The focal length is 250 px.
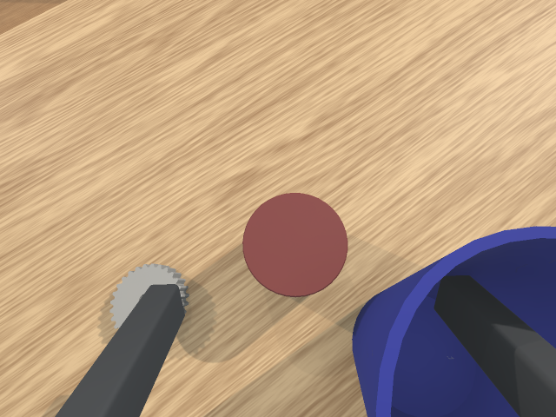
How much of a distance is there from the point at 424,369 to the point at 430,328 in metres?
0.020

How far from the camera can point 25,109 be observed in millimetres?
205

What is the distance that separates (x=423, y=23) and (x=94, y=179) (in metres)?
0.285

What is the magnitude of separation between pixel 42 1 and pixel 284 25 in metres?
2.242

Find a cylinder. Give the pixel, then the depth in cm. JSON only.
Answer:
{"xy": [294, 245], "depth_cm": 11.6}

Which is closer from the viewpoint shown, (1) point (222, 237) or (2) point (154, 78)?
(1) point (222, 237)

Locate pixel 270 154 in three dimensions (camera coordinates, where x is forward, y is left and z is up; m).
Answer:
(0.175, 0.005, 0.038)

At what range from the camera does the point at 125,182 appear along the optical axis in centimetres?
17.7

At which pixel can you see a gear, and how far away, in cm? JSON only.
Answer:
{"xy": [140, 286], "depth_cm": 14.3}

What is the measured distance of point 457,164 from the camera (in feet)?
0.534

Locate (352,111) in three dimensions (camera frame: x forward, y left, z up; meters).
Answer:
(0.181, -0.054, 0.071)

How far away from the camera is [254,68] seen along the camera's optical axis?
201mm

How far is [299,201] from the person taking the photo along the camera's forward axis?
12.3 cm

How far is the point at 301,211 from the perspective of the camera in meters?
0.121

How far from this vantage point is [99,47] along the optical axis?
22.2cm

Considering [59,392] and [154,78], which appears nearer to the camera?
[59,392]

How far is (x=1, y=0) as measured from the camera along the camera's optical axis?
5.078ft

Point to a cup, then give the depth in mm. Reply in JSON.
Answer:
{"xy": [431, 345], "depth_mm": 129}

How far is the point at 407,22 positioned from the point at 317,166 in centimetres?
15.2

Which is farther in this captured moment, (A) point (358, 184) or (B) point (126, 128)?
(B) point (126, 128)
